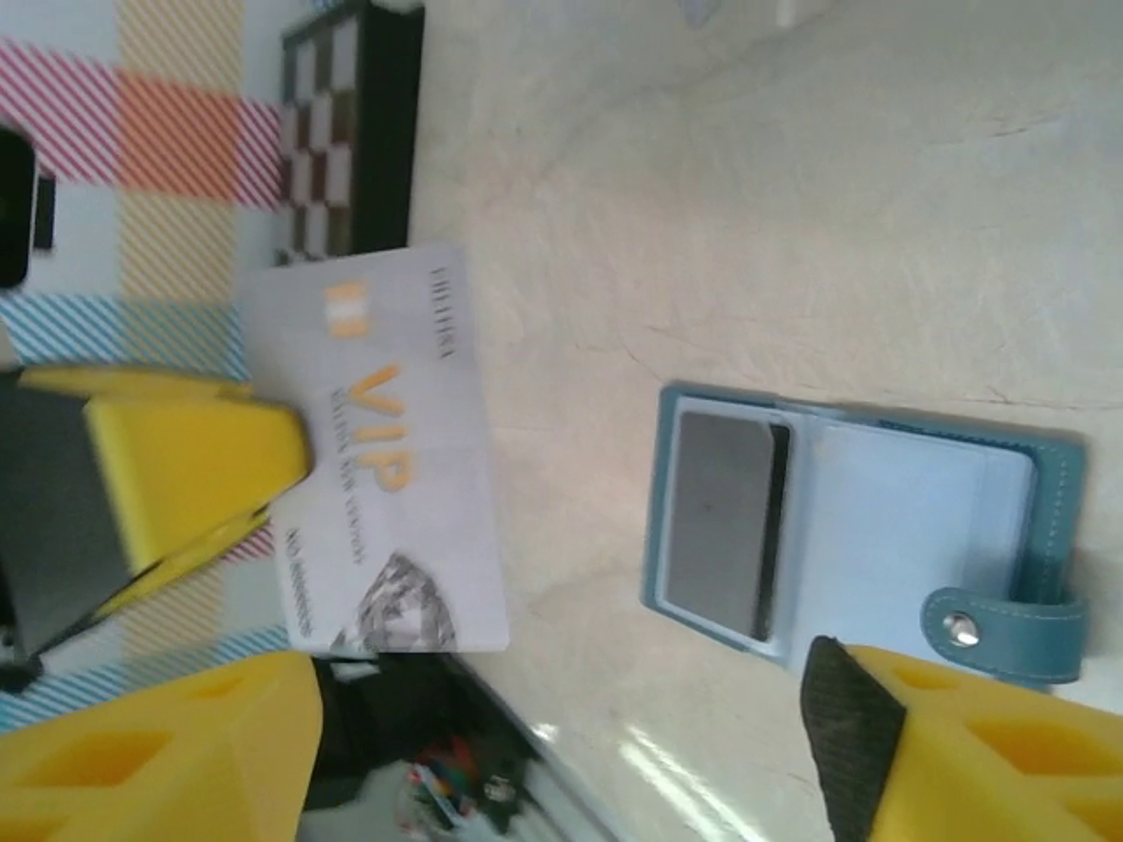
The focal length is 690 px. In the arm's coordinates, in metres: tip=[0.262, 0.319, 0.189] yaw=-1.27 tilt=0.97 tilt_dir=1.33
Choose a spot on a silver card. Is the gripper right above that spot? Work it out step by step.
Silver card: pixel (378, 476)
Spot straight below the gripper: (1023, 531)
Offset right in the image: about -0.066 m
Offset up in the image: about 0.024 m
Image right, in the arm's axes = (cos(yaw), sin(yaw)) = (cos(-1.27), sin(-1.27)) = (0.296, -0.955)
Image up, in the arm's axes = (-sin(yaw), cos(yaw)) = (0.955, 0.296)
Move = offset right * image right + offset up * image up = -0.066 * (0.296, -0.955) + 0.024 * (0.955, 0.296) = (0.003, 0.070) m
New position = tip + move = (0.262, 0.319) + (0.003, 0.070) = (0.265, 0.389) m
Distance to move = sqrt(0.003^2 + 0.070^2) = 0.070 m
Lined up (within 0.02 m)? 0.070 >= 0.02, so no
